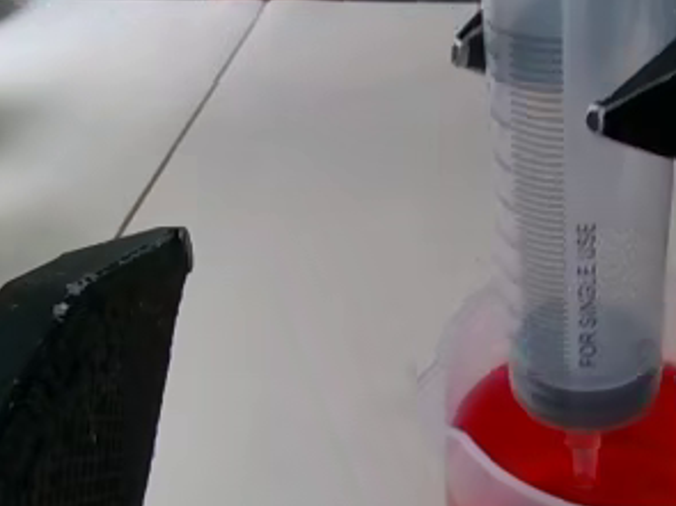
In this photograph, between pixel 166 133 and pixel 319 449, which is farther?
pixel 166 133

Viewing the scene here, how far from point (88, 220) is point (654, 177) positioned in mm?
342

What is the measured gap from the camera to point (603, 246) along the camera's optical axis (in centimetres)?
19.0

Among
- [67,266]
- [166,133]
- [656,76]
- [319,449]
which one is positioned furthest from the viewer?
[166,133]

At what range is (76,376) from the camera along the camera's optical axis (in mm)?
75

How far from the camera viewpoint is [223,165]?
507mm

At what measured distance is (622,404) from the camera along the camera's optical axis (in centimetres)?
21.4

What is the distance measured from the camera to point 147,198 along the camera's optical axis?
485 mm

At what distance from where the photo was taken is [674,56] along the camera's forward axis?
0.543ft

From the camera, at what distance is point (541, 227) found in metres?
0.192

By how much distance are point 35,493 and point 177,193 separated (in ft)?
1.398

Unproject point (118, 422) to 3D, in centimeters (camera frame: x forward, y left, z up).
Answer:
(8.4, 1.9, -1.5)

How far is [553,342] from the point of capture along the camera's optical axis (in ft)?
0.676

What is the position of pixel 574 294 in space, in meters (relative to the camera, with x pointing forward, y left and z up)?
(0.197, -0.052, -0.009)

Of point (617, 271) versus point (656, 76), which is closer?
point (656, 76)

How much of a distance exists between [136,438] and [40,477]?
19 mm

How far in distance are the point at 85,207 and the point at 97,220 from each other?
0.016 metres
